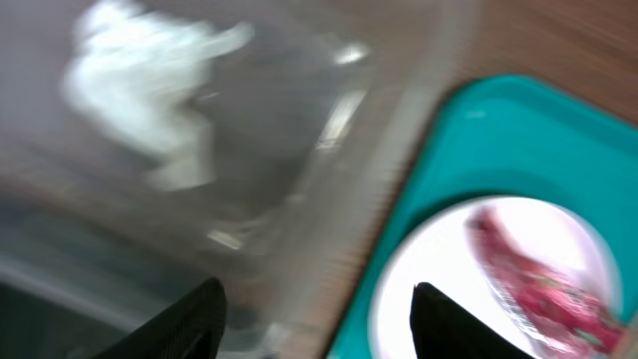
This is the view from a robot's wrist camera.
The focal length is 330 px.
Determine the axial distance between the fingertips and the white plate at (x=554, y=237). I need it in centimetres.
12.9 centimetres

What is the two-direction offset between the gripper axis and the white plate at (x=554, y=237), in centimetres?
17.9 centimetres to the right; 7.4 centimetres down

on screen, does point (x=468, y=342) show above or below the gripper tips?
below

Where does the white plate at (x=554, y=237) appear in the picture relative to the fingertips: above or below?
above

